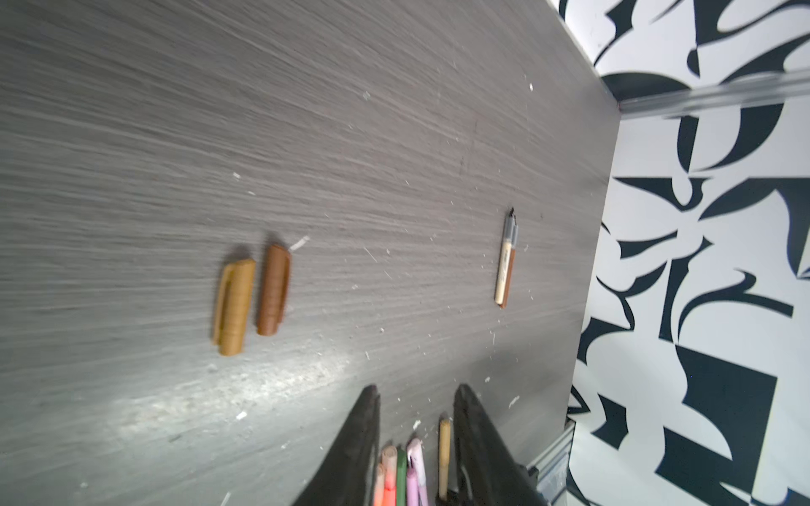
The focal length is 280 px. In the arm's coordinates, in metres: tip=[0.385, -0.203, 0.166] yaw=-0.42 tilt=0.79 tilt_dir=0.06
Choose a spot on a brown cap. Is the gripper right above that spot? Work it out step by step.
Brown cap: at (274, 291)
Spot straight below the gripper: (281, 300)
Offset right in the image ≈ -0.004 m
Offset up in the image ≈ 0.007 m
Image right, in the arm's axes = (cos(yaw), sin(yaw)) = (cos(-0.42), sin(-0.42)) = (0.913, -0.408)
Image up, in the arm's axes = (-sin(yaw), cos(yaw)) = (0.408, 0.913)
Move = offset right × image right + offset up × image up = -0.004 × (0.913, -0.408) + 0.007 × (0.408, 0.913) = (-0.001, 0.008) m
Target = tip + move = (0.385, -0.203) + (-0.001, 0.008) = (0.384, -0.195) m
Distance to move = √((-0.001)² + 0.008²) = 0.008 m
Lined up (within 0.02 m)? 0.008 < 0.02, so yes
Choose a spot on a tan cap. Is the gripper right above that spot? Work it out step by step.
Tan cap: at (233, 306)
Spot straight below the gripper: (281, 300)
Offset right in the image ≈ -0.029 m
Offset up in the image ≈ 0.003 m
Image right, in the arm's axes = (cos(yaw), sin(yaw)) = (cos(-0.42), sin(-0.42)) = (0.913, -0.408)
Image up, in the arm's axes = (-sin(yaw), cos(yaw)) = (0.408, 0.913)
Move = offset right × image right + offset up × image up = -0.029 × (0.913, -0.408) + 0.003 × (0.408, 0.913) = (-0.025, 0.015) m
Target = tip + move = (0.385, -0.203) + (-0.025, 0.015) = (0.360, -0.188) m
Distance to move = √((-0.025)² + 0.015²) = 0.029 m
Lined up (within 0.02 m)? 0.029 ≥ 0.02, so no
